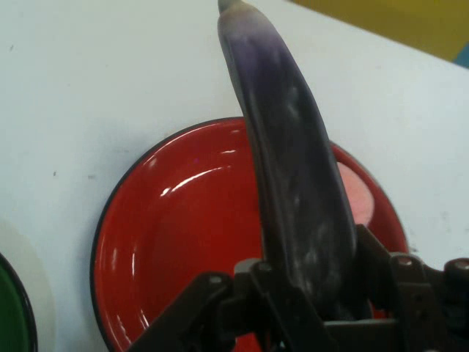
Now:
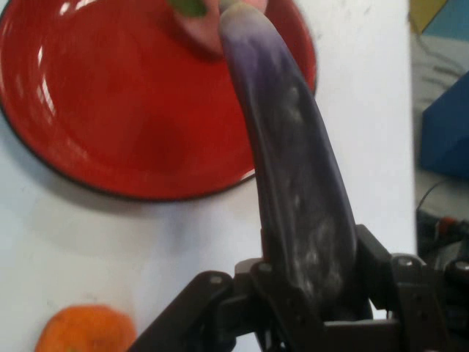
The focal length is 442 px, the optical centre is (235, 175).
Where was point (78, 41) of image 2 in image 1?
[177, 218]
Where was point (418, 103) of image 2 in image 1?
out of view
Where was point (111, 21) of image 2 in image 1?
[211, 202]
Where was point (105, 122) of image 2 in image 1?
hidden
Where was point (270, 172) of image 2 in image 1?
moved
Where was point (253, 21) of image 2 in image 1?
moved
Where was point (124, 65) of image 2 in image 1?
[214, 251]
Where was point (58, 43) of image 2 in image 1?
[158, 218]
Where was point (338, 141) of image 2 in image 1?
out of view
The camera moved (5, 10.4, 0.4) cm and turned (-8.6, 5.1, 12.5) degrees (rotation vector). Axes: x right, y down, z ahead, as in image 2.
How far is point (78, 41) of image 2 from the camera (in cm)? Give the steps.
Same point in image 1: (177, 218)
Lens distortion: small
With the camera's turn undone = (177, 218) rotated by (8.6, -5.1, -12.5) degrees = (141, 168)
Disparity in y = 168 - 41 = 127 px
Pixels from centre = 168 - 175 = -7 px
Depth = (focal length · move down - pixels from centre · move ahead) / disparity = (442 · 10.4 - (-7) · 0.4) / 127 = (4596.8 - (-2.8)) / 127 = 4599.6 / 127 = 36.2 cm
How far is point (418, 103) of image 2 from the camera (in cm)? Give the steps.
Same point in image 1: out of view, so can't triangulate
Depth ≈ 150.0 cm
